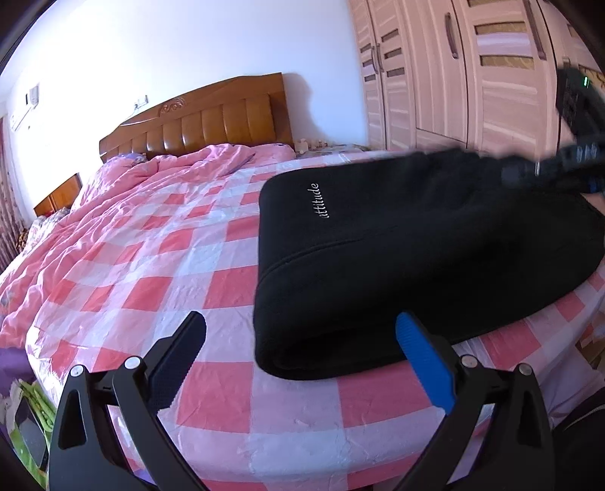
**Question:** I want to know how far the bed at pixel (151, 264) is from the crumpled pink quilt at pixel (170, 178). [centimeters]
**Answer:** 78.7 cm.

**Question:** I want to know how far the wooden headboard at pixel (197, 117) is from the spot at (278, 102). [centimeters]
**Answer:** 62.8 cm.

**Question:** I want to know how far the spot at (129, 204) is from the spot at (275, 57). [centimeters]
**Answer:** 156.1 cm.

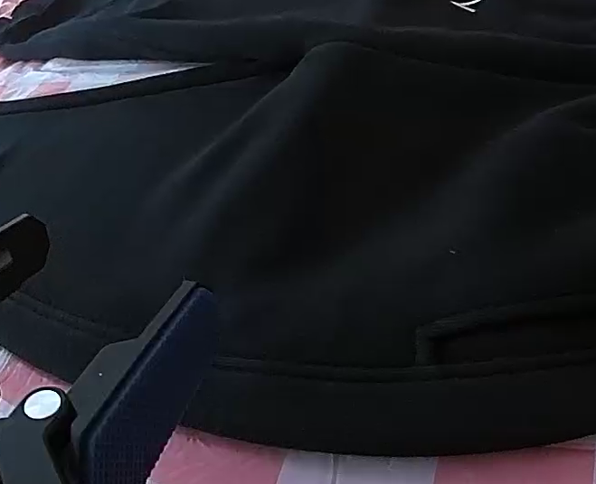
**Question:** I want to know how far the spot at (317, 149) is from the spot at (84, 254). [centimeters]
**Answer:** 15.2 cm.

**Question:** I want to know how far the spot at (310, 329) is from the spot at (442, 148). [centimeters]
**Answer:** 12.5 cm.

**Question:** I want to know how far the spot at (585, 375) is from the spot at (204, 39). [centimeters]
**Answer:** 38.2 cm.

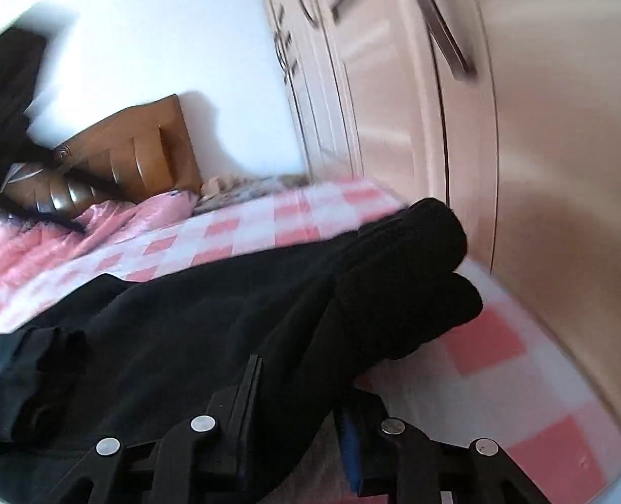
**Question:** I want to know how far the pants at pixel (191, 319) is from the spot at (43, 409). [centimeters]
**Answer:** 14.2 cm.

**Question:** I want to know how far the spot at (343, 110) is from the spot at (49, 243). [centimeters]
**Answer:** 141.1 cm.

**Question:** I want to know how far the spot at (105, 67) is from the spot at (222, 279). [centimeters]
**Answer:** 206.4 cm.

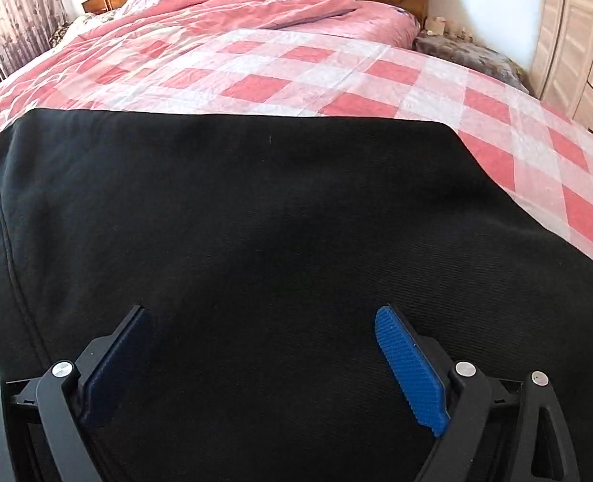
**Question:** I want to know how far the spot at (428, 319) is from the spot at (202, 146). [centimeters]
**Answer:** 17.7 cm.

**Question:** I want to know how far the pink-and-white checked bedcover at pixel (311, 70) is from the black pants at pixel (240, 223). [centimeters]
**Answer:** 21.8 cm.

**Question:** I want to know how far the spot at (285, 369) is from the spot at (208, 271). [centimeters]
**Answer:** 6.0 cm.

